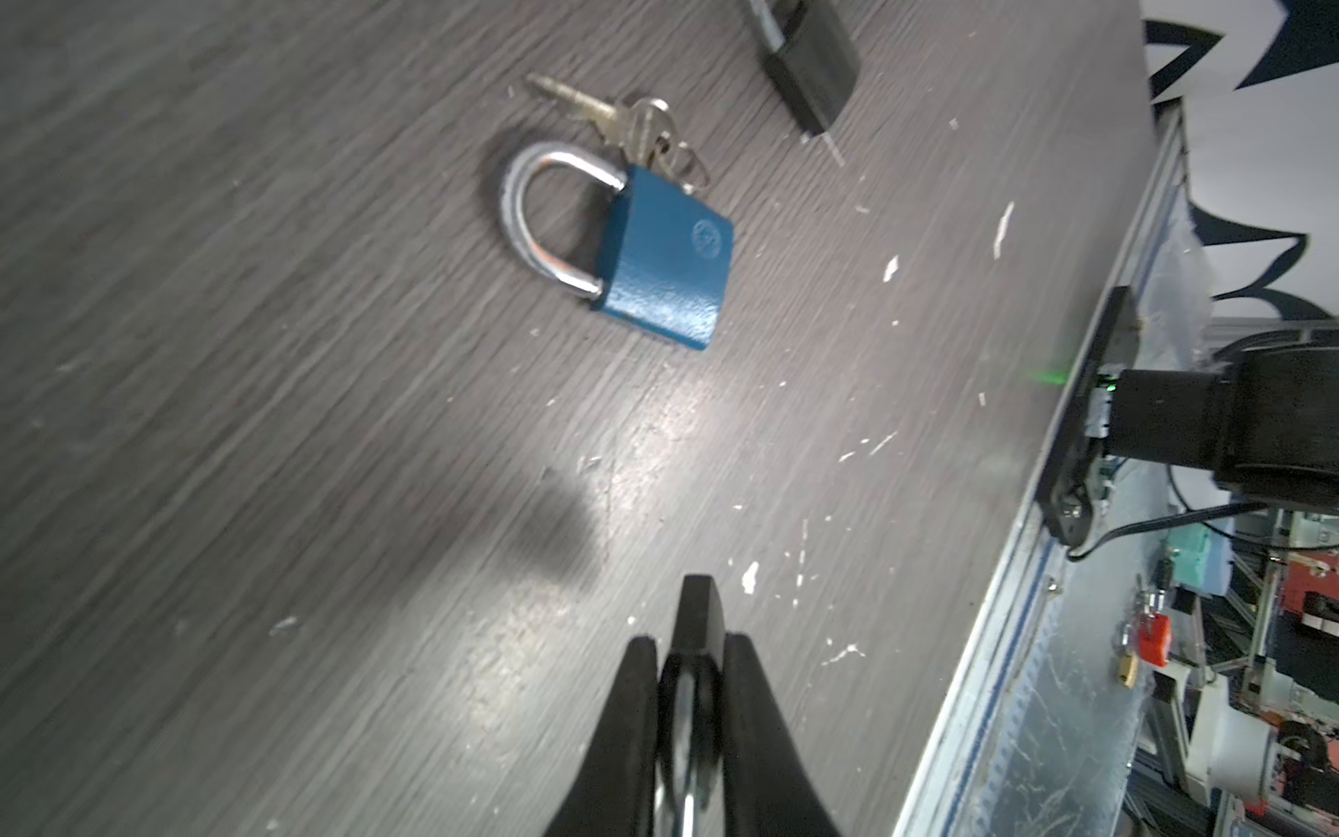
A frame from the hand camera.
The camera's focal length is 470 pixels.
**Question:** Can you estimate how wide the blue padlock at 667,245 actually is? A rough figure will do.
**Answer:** 34 millimetres

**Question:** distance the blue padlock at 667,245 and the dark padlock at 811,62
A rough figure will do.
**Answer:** 84 millimetres

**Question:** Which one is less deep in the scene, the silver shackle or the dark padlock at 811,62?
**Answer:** the silver shackle

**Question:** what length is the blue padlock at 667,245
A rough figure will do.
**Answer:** 61 millimetres

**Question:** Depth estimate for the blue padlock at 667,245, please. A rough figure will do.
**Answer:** 123 millimetres

